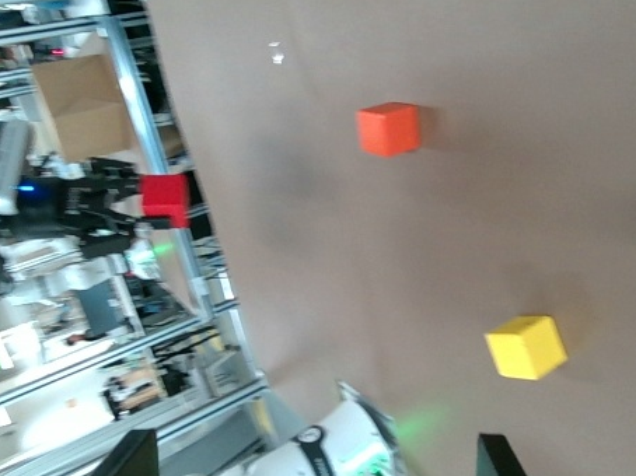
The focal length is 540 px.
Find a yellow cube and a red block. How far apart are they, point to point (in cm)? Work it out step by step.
Yellow cube: at (527, 349), depth ≈ 53.3 cm
Red block: at (173, 206), depth ≈ 63.7 cm
Gap across the image ≈ 41.2 cm
Depth gap = 63.7 − 53.3 = 10.4 cm
Total distance = √(gap across the image² + depth gap²) = √(41.2² + 10.4²) = 42.5 cm
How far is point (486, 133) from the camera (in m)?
0.538
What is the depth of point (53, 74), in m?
2.004
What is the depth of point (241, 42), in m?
0.953
